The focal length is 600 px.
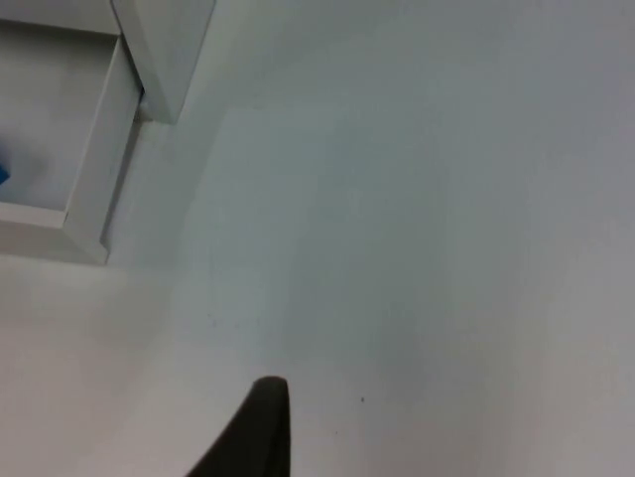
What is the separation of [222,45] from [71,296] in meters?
0.25

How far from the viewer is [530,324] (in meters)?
0.42

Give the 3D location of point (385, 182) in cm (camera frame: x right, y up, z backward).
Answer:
(5.4, 5.7, -46.8)

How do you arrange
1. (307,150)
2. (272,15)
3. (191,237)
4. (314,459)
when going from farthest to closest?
(272,15)
(307,150)
(191,237)
(314,459)

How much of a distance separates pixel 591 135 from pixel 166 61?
0.34 m

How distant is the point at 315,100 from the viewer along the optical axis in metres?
0.50

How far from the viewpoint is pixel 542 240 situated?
1.469 ft

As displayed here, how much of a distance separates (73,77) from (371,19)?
257mm

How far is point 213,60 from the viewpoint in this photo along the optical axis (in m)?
0.52

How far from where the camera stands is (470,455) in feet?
1.25

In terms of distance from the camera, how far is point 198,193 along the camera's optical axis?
0.46 m

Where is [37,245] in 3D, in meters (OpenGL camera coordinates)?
(-0.185, 0.007, -0.405)

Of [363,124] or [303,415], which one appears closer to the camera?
[303,415]

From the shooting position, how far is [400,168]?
1.555 feet

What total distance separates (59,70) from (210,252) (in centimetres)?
19.2

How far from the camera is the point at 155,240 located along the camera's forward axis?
44.3cm

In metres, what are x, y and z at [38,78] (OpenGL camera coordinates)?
(-0.215, 0.138, -0.473)

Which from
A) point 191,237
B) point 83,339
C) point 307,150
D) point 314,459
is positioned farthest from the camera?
point 307,150

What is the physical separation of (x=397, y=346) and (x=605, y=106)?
276mm

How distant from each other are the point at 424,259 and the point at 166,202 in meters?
0.20

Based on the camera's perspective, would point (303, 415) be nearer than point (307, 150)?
Yes

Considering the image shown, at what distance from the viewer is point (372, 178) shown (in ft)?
1.54

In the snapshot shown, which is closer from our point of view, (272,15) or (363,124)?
(363,124)
